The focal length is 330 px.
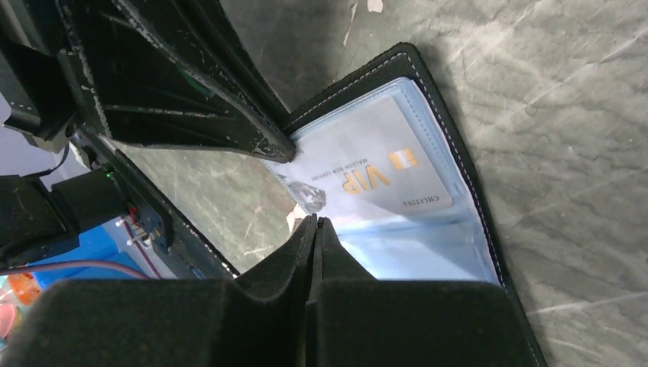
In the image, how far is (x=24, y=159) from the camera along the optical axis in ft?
1.917

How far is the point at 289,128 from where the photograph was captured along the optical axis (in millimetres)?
158

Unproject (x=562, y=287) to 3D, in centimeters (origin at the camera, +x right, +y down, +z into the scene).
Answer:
(9.0, 4.1, 12.7)

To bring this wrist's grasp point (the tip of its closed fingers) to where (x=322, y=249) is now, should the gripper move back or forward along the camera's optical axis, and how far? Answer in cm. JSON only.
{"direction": "back", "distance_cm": 4.8}

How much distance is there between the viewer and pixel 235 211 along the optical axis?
268 millimetres

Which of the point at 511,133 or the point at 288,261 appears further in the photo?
the point at 511,133

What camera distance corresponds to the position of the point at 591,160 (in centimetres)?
10.5

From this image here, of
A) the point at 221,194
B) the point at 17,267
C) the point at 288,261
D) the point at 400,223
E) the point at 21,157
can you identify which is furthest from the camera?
the point at 21,157

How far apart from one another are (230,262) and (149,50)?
23.4 centimetres

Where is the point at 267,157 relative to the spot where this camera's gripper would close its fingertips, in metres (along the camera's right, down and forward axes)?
(-0.025, -0.031, 0.016)

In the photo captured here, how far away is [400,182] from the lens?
0.144 metres

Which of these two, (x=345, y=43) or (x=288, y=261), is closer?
(x=288, y=261)

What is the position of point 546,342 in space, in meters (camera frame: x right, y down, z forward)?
(0.093, 0.069, 0.141)

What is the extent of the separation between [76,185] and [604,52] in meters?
0.449

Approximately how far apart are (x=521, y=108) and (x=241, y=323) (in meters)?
0.112

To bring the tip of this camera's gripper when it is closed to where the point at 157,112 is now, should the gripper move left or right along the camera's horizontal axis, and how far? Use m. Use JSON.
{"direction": "left", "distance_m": 0.065}

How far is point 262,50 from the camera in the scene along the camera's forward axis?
176 millimetres

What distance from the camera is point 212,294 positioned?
0.107ft

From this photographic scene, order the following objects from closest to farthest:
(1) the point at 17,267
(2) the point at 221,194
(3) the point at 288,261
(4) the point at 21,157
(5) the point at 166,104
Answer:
1. (3) the point at 288,261
2. (5) the point at 166,104
3. (2) the point at 221,194
4. (1) the point at 17,267
5. (4) the point at 21,157

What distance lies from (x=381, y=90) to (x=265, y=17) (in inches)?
3.21

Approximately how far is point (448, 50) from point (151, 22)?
0.327 feet

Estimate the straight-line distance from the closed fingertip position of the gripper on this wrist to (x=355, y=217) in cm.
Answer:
3.1

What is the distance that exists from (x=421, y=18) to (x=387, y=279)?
0.397 ft

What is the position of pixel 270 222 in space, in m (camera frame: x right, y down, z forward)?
(-0.043, 0.029, 0.241)

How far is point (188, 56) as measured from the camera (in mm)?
115

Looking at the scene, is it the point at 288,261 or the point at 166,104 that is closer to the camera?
the point at 288,261

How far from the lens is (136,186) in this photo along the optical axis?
1.238 ft
